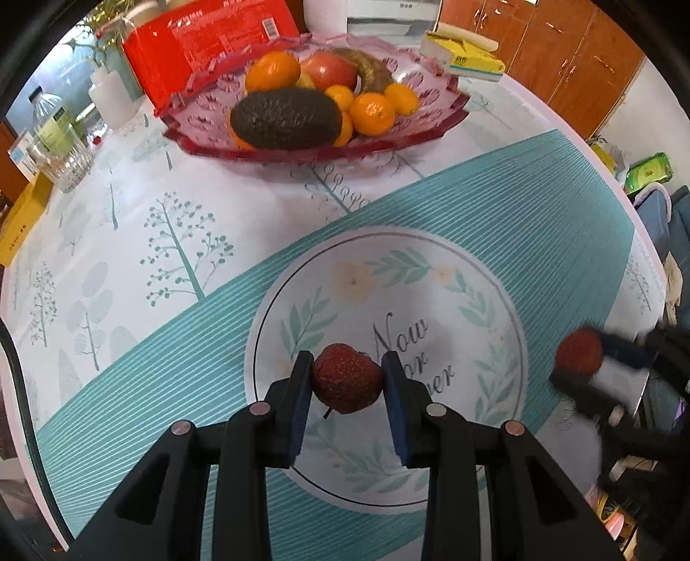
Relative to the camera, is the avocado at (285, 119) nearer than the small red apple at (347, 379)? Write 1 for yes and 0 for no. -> 0
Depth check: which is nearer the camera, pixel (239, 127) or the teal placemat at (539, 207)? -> pixel (239, 127)
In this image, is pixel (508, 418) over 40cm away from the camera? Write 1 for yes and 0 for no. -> 0
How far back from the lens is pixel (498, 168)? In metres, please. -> 0.228m
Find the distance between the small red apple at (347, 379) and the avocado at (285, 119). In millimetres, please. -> 148mm
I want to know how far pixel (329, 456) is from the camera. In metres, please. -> 0.141m
